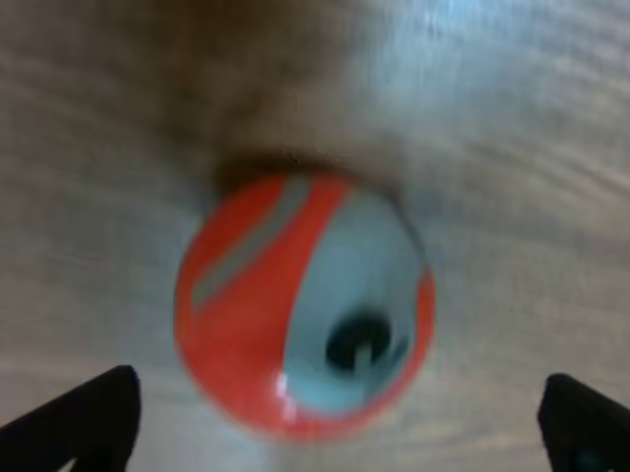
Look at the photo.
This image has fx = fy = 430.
> Which is nearer to the camera, would you say: the surface at (80,46) or the surface at (59,346)? Reply in plain English.
Comparing the surface at (80,46) and the surface at (59,346), the smaller distance from the camera belongs to the surface at (80,46).
> Which is nearer to the camera, would you say: the surface at (246,279) or the surface at (64,264)? Reply in plain English.
Comparing the surface at (246,279) and the surface at (64,264), the smaller distance from the camera belongs to the surface at (246,279).
> Which is nearer to the camera, would you say: the surface at (583,408) or the surface at (32,203)? Reply in plain English.
Comparing the surface at (583,408) and the surface at (32,203), the smaller distance from the camera belongs to the surface at (583,408).
